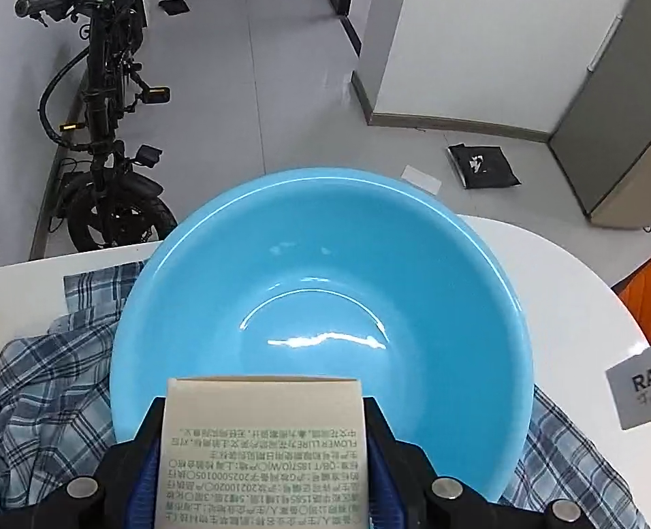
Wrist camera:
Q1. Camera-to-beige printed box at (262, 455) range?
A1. 9.0 cm.

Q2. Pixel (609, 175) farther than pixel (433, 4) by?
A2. 26.0 cm.

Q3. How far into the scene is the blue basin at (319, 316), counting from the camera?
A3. 38.6 cm.

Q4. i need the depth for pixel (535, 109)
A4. 168.3 cm.

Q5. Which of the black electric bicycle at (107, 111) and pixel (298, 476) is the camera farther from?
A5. The black electric bicycle at (107, 111).

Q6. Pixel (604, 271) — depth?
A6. 150.4 cm.

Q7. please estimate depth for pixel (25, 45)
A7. 98.4 cm.

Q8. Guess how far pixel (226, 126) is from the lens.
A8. 156.0 cm.

